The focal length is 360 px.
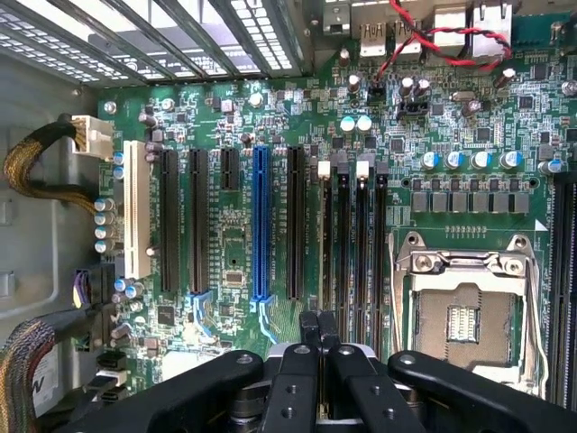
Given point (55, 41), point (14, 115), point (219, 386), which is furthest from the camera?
point (14, 115)

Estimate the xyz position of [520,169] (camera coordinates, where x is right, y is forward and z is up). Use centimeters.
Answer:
(12.6, 19.0, 2.8)

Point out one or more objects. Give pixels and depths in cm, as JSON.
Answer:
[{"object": "open processor socket", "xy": [464, 311], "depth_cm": 19.7}]

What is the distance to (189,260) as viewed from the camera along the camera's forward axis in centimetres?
22.2

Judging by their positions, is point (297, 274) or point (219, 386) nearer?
point (219, 386)

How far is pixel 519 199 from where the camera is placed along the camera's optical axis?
187 millimetres

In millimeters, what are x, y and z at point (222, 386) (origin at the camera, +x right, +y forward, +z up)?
(-17, 93, -44)

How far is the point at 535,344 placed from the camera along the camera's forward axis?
19.0cm

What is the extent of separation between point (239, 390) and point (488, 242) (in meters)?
0.161

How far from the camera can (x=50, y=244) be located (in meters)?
0.210

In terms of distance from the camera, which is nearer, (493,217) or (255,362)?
(255,362)

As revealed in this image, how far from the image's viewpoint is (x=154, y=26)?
0.154 metres

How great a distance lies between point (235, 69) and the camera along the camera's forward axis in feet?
0.676

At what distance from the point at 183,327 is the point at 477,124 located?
21.5 centimetres

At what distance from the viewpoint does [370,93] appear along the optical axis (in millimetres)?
190

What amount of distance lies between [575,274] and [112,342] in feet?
0.898

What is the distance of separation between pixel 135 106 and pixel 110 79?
0.068 ft

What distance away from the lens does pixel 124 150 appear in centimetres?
21.6
